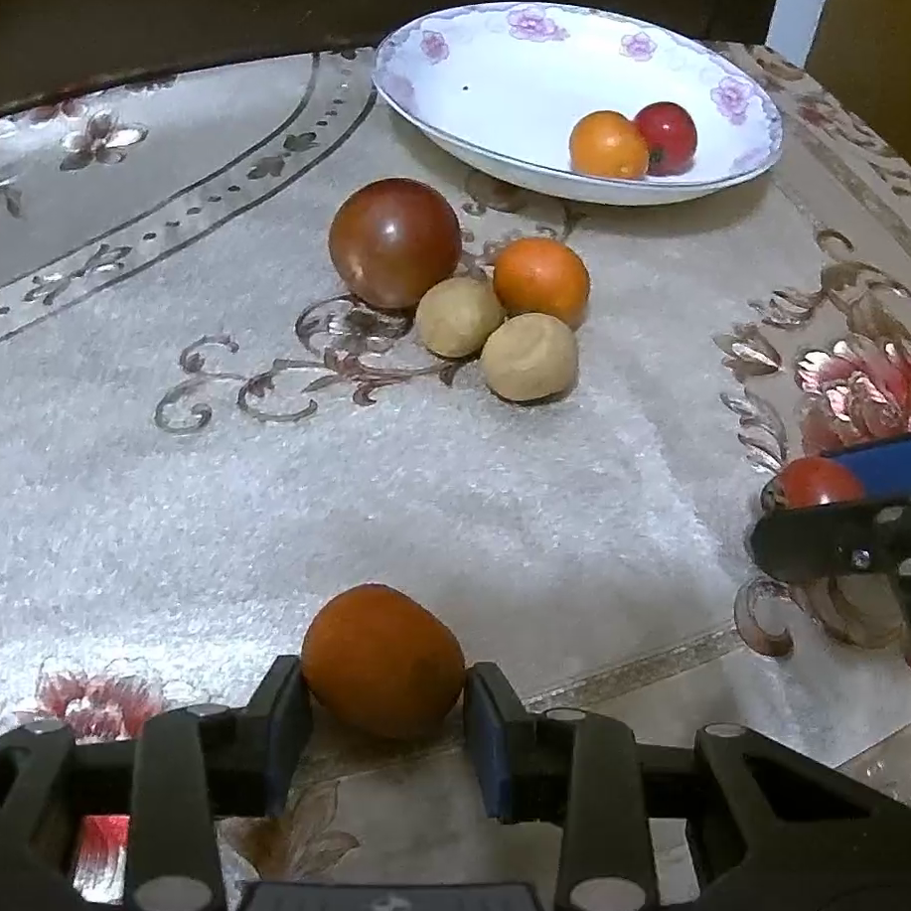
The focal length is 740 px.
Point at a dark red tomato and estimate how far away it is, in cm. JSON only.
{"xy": [810, 481], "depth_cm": 17.4}
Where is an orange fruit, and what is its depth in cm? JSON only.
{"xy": [539, 274], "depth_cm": 21.7}
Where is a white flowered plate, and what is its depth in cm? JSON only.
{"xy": [495, 81], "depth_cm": 31.7}
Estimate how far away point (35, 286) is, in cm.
24.4
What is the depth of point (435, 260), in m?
0.221
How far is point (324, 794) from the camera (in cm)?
15.5
